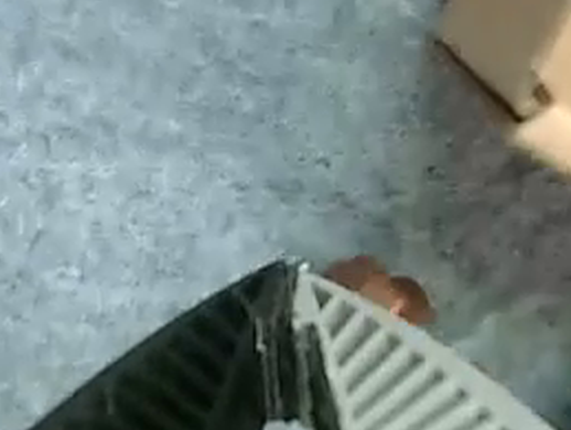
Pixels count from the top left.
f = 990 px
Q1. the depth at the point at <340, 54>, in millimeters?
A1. approx. 141 millimeters

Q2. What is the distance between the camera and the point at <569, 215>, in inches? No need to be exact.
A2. approx. 6 inches

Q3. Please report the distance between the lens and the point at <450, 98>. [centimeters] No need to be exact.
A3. approx. 14 centimeters

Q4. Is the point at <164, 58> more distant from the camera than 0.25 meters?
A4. no

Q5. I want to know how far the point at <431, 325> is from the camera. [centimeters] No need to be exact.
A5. approx. 15 centimeters

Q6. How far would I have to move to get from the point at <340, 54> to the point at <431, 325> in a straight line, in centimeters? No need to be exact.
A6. approx. 4 centimeters

